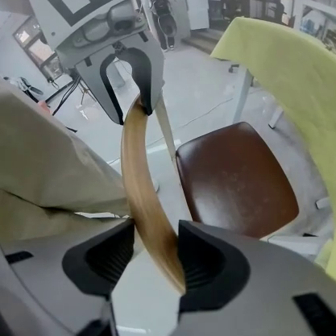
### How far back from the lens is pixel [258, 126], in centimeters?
Somewhere near 94.7 cm.

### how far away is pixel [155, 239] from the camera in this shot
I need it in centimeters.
About 9.8 cm from the camera.

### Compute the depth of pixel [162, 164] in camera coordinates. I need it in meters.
The camera is 1.005 m from pixel [162, 164].

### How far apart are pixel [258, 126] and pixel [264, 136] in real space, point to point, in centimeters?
That's roughly 10.7 cm.

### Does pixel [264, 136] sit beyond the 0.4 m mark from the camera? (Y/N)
Y

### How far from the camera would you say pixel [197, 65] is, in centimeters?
Roughly 153.8 cm from the viewpoint.

